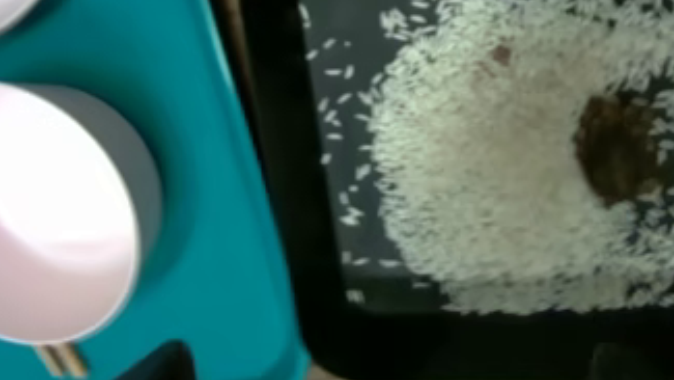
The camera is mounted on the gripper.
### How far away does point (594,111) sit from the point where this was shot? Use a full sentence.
The z-distance from the camera to point (594,111) is 10.3 inches.

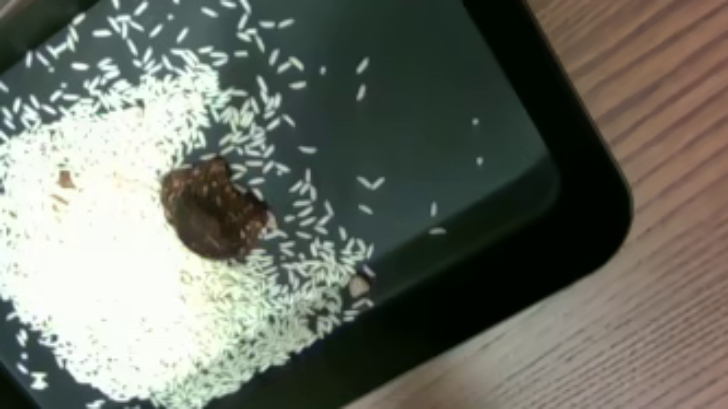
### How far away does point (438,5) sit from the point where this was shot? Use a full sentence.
The z-distance from the camera to point (438,5) is 10.5 inches.

